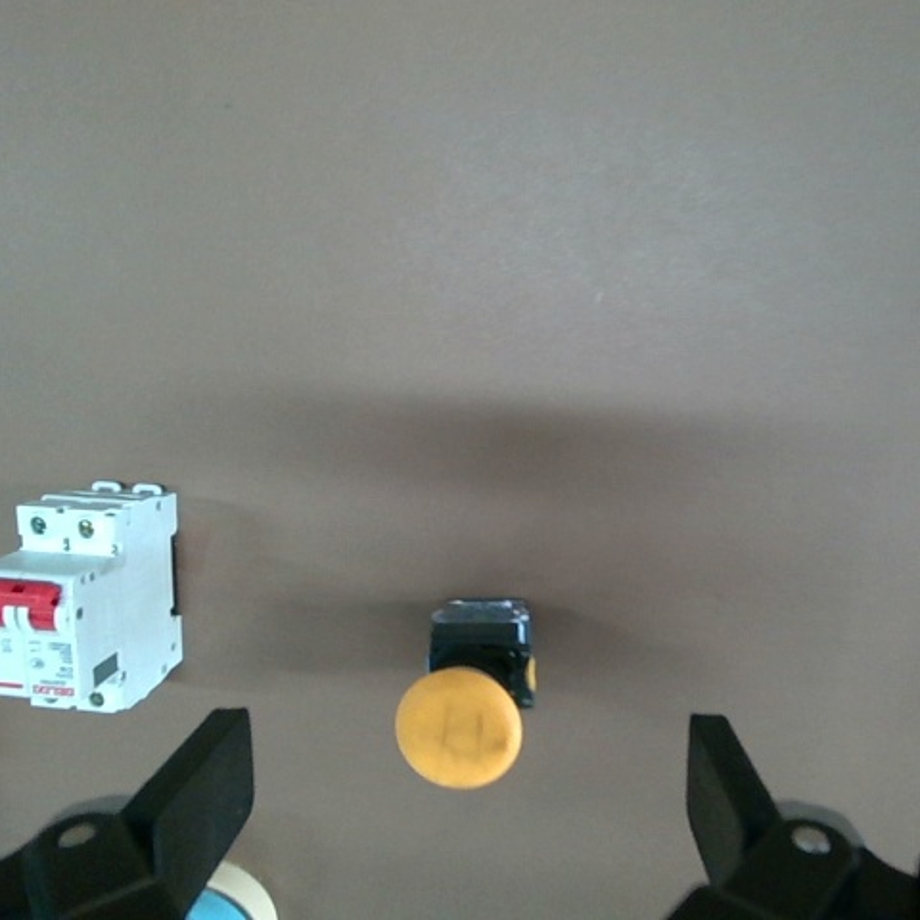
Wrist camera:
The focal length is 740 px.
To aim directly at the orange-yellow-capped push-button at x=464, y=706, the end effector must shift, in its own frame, down.
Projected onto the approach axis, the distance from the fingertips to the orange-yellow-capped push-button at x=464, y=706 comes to 0.06 meters.
